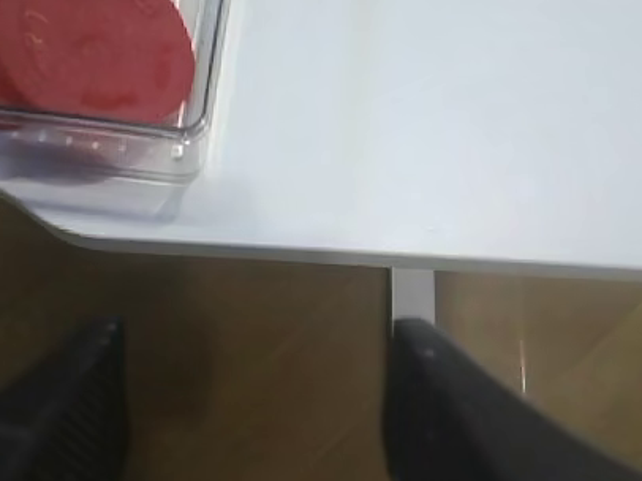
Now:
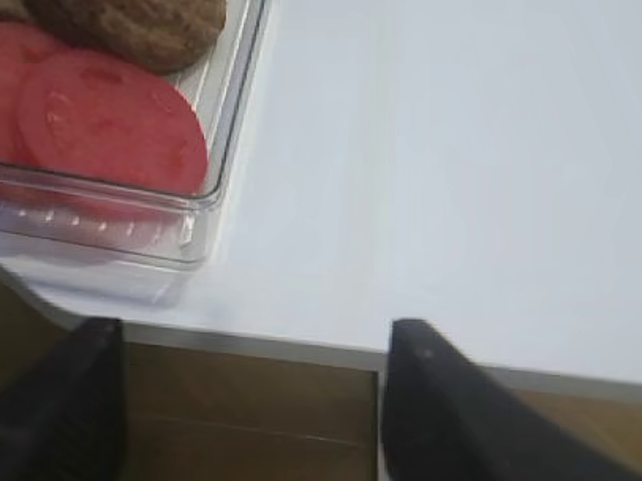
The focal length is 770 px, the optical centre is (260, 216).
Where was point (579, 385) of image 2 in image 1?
[567, 271]
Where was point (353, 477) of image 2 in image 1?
[369, 293]
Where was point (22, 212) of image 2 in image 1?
[15, 134]
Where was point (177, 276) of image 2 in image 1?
[174, 189]
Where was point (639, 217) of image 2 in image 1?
[639, 92]
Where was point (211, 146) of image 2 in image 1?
[196, 49]
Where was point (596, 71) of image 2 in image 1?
out of view
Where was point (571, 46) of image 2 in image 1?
out of view
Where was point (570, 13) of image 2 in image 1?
out of view
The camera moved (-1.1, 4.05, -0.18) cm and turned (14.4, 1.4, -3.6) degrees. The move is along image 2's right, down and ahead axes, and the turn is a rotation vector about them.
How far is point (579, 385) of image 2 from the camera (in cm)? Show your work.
Match in image 1: (567, 271)
Lens distortion: small
With the camera's turn undone = (567, 271) rotated by (-14.4, -1.4, 3.6) degrees = (551, 492)
Parallax in y = 492 - 385 = 107 px
Pixels from centre = 492 - 216 = 276 px
Depth = (focal length * move down - pixels from centre * move ahead) / parallax = (770 * 4.05 - 276 * (-0.18)) / 107 = (3118.5 - (-49.68)) / 107 = 3168.18 / 107 = 29.6 cm
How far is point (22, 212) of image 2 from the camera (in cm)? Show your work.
Match in image 1: (15, 134)
Lens distortion: small
With the camera's turn undone = (15, 134) rotated by (-14.4, -1.4, 3.6) degrees = (-7, 313)
Parallax in y = 313 - 212 = 101 px
Pixels from centre = 313 - 216 = 97 px
Depth = (focal length * move down - pixels from centre * move ahead) / parallax = (770 * 4.05 - 97 * (-0.18)) / 101 = (3118.5 - (-17.46)) / 101 = 3135.96 / 101 = 31.0 cm
